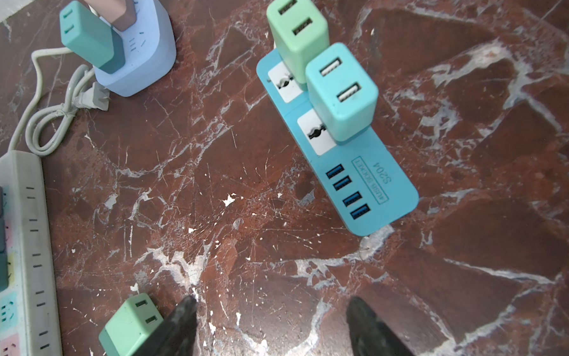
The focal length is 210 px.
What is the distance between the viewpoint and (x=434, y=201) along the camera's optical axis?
170 millimetres

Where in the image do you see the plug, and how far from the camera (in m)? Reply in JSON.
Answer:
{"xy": [130, 328], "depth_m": 0.183}

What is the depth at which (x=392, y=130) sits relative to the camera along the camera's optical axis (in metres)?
0.18

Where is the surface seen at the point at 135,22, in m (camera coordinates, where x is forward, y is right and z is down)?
(0.234, -0.169, -0.163)

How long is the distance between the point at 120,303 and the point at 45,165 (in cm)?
22.7

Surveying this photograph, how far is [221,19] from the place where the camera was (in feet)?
0.81

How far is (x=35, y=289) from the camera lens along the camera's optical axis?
0.23 m

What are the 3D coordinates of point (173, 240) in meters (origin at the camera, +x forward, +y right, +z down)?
(0.216, -0.117, 0.061)

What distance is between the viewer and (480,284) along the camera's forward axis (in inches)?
6.16

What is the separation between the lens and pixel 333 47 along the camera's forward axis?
0.412 feet

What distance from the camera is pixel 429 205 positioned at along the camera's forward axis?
6.72 inches

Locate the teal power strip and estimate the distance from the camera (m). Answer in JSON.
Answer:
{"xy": [352, 163], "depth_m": 0.158}

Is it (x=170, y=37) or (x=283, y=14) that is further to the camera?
(x=170, y=37)

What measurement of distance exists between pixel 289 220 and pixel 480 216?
0.14m

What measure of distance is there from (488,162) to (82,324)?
419mm

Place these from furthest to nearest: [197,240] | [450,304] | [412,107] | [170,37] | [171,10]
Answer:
[171,10] > [170,37] > [197,240] > [412,107] > [450,304]

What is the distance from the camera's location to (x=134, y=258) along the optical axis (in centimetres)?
22.4

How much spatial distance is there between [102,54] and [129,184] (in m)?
0.13

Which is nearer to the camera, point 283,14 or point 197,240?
point 283,14
